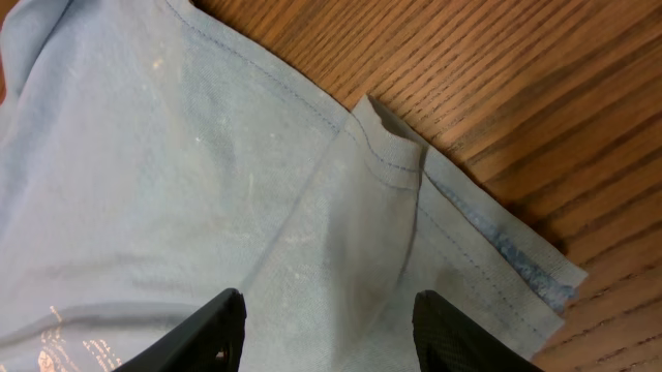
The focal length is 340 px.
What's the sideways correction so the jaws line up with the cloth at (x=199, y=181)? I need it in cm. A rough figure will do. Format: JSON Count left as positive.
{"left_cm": 7}
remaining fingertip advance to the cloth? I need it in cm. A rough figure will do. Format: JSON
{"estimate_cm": 9}
